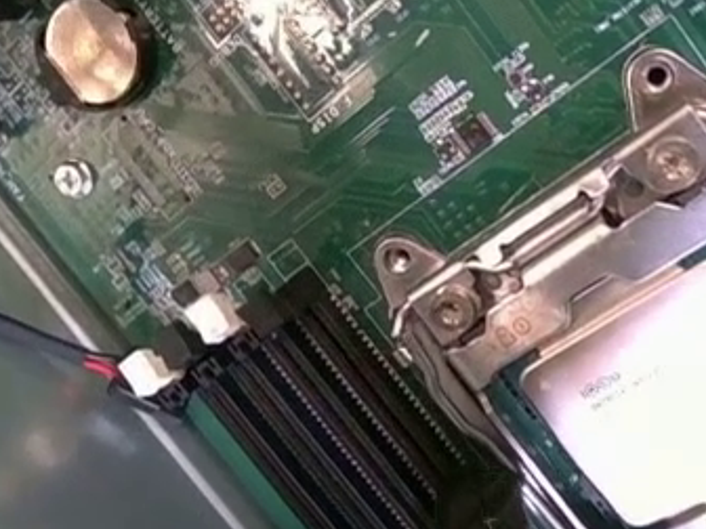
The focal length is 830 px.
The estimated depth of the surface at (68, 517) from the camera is 15 centimeters.
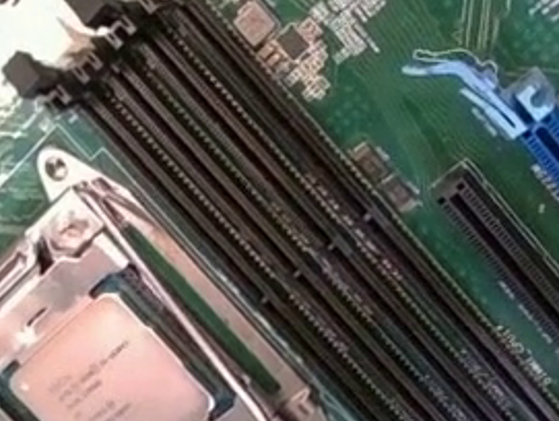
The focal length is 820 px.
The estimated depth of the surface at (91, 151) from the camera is 19 centimeters.
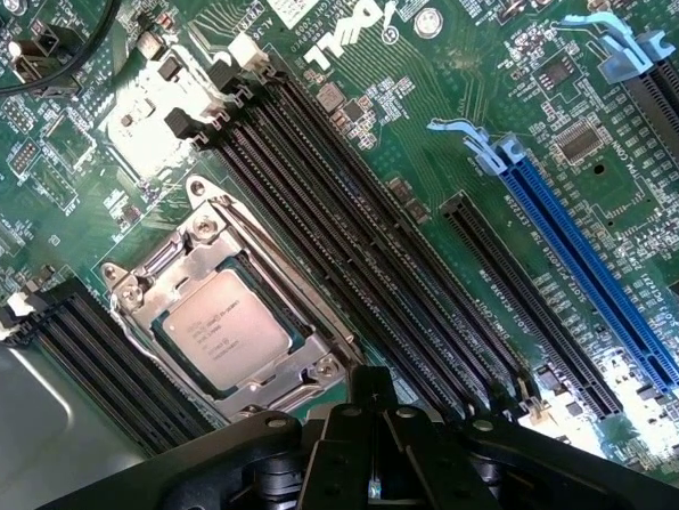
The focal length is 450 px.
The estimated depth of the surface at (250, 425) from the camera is 10 centimeters.
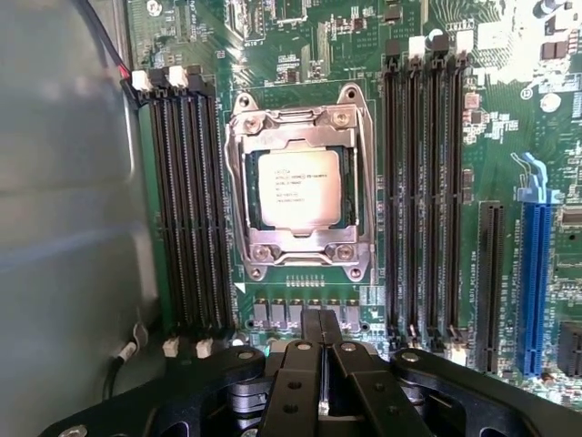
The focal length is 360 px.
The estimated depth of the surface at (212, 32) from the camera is 19 centimeters.
